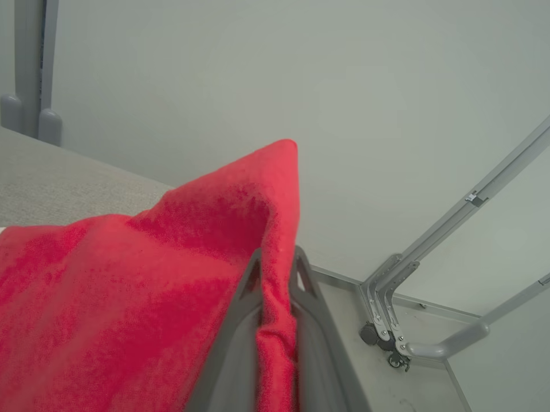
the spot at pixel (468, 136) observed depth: 668 mm
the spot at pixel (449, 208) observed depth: 783 mm
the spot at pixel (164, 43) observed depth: 519 mm
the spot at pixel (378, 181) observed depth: 714 mm
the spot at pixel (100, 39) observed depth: 502 mm
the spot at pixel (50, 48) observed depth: 498 mm
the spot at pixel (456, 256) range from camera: 820 mm
